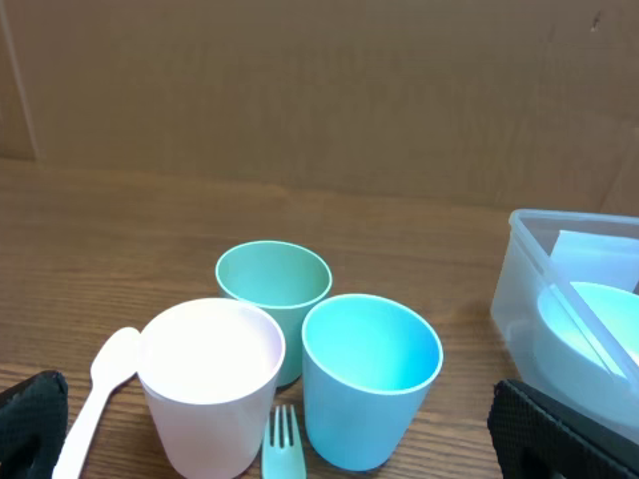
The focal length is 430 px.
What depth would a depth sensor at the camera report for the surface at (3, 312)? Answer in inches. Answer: 13.2 inches
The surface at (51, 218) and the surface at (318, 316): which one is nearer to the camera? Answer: the surface at (318, 316)
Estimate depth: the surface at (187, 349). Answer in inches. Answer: 9.5 inches
